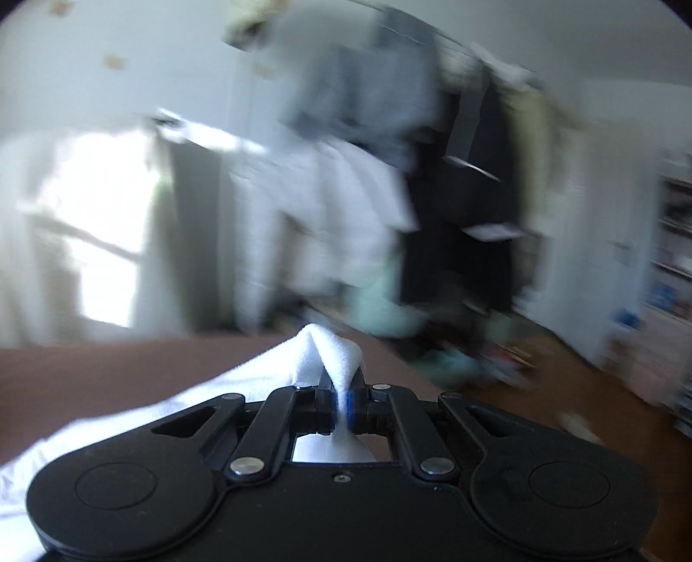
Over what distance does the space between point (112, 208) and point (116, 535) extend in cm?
94.9

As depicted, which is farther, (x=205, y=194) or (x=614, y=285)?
(x=614, y=285)

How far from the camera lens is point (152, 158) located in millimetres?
755

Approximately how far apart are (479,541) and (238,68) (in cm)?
129.2

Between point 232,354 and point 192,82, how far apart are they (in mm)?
993

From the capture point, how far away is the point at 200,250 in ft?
3.067

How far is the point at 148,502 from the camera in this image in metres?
0.042

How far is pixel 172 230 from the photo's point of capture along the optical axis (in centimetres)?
82.4

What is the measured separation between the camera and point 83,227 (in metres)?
0.678

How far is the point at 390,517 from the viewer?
0.045 m

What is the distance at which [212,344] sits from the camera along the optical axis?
0.547m

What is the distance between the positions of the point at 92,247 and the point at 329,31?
1.235 meters

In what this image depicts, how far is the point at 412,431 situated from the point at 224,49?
53.91 inches

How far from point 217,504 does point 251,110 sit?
1.218 metres

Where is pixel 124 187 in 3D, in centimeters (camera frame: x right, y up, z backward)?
(-59.2, 31.8, -72.7)

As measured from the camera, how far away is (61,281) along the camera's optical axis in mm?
649

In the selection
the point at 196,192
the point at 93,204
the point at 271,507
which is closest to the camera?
the point at 271,507

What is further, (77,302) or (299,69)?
(299,69)

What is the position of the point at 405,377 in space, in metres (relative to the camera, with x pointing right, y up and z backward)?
(0.117, -0.129, -0.529)

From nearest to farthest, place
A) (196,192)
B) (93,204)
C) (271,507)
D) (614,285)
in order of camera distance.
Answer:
(271,507) → (93,204) → (196,192) → (614,285)

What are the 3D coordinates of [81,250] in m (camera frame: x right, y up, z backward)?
(-0.700, 0.140, -0.682)

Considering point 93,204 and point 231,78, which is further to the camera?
point 231,78

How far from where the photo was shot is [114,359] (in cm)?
44.6
